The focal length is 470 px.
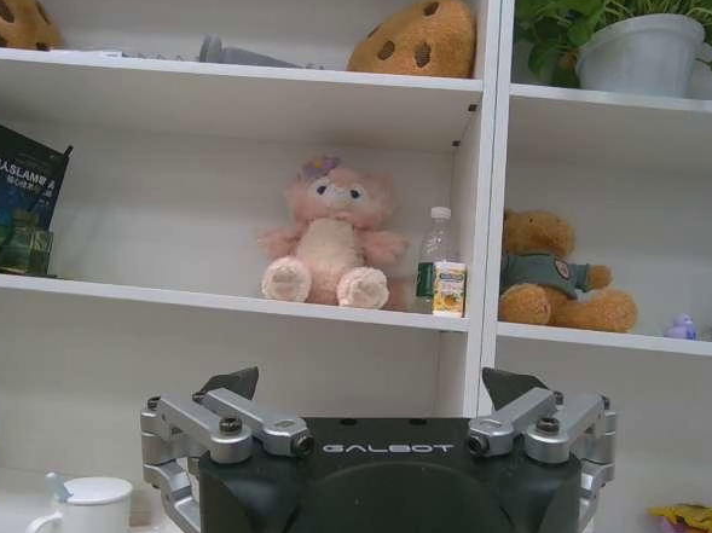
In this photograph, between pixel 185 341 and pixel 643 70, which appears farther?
pixel 185 341

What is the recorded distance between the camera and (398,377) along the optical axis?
2.863 feet

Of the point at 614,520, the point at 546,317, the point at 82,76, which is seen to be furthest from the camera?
the point at 614,520

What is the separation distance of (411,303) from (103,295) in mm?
482

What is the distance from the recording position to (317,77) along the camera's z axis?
69.0 cm

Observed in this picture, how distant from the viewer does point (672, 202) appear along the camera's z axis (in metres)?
0.903

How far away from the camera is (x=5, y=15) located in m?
0.808

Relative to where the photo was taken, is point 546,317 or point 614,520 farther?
point 614,520

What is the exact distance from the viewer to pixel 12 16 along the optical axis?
0.818 m

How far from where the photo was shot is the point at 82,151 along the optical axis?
3.058ft

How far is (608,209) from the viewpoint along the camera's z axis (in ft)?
2.960

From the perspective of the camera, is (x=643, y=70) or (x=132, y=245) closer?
(x=643, y=70)

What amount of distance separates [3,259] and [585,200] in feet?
3.429

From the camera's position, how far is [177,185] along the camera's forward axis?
0.920 meters

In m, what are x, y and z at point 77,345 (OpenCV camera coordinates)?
(-0.528, 0.149, 0.883)

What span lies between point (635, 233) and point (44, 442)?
46.18 inches

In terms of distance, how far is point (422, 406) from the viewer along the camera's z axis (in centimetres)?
86.7

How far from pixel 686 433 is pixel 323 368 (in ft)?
2.167

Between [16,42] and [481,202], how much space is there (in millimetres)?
842

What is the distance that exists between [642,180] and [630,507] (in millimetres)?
597

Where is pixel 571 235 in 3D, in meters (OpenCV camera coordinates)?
(0.359, -0.053, 0.796)

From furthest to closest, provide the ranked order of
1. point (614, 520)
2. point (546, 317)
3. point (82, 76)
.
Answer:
point (614, 520) → point (82, 76) → point (546, 317)

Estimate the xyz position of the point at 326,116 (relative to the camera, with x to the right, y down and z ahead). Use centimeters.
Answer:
(-5.0, -25.5, 80.3)
